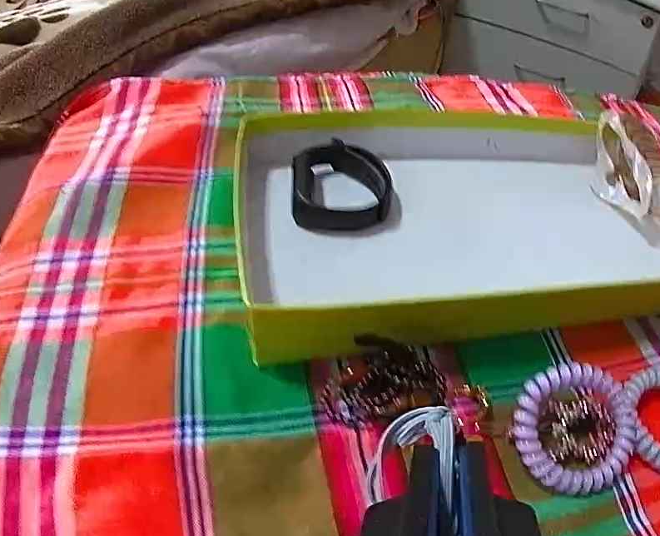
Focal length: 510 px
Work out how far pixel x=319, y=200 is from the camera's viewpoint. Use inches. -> 10.9 in.
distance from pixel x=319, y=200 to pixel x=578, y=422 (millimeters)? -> 174 mm.
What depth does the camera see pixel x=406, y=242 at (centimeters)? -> 25.4 cm.
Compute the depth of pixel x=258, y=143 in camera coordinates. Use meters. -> 0.290 m.
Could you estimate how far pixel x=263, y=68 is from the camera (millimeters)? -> 552 mm.
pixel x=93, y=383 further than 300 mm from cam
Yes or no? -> No.
